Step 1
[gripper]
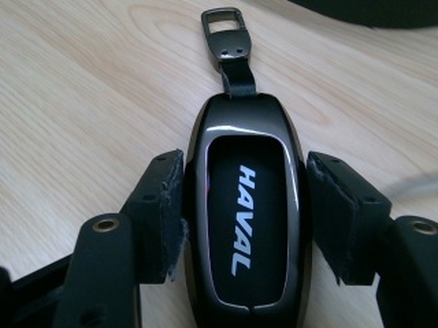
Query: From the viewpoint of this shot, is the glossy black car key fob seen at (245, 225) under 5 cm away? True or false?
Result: False.
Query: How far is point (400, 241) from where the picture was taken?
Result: Looks like 6.0 cm.
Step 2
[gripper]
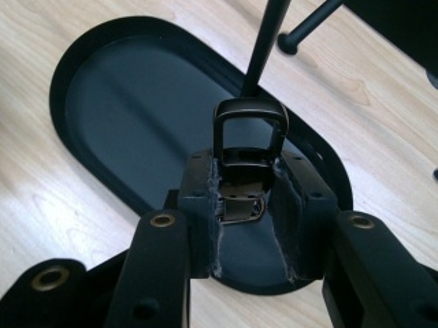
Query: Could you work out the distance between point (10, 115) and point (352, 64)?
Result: I get 34.5 cm.
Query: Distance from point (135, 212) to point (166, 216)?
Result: 19.5 cm
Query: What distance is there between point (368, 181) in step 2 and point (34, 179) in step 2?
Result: I'd say 31.6 cm.
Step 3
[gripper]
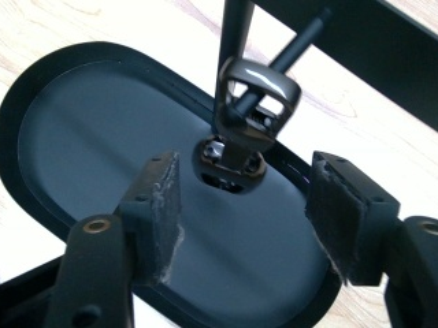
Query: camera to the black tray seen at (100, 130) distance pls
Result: Looks like 25.6 cm.
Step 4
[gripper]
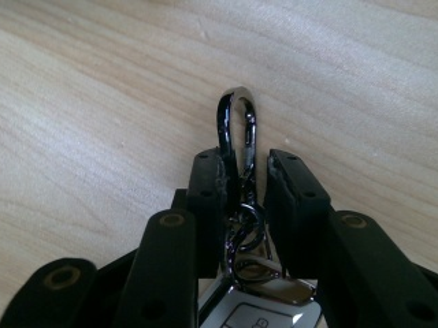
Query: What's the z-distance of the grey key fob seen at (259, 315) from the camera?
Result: The camera is 8.3 cm from the grey key fob seen at (259, 315).
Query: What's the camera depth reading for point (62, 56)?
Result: It's roughly 10.5 cm from the lens.
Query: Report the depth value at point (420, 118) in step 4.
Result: 10.7 cm from the camera.
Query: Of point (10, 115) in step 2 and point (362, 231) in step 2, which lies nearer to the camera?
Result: Should be point (362, 231) in step 2.
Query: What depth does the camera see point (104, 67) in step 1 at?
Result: 14.4 cm or so.
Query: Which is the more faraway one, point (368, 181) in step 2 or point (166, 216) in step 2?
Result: Point (368, 181) in step 2, it's more distant.
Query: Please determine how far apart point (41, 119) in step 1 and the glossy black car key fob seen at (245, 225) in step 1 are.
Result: The distance is about 10.5 cm.
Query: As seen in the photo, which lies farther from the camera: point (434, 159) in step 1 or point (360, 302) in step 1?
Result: point (434, 159) in step 1
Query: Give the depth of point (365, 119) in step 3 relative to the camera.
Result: I'd estimate 27.7 cm.
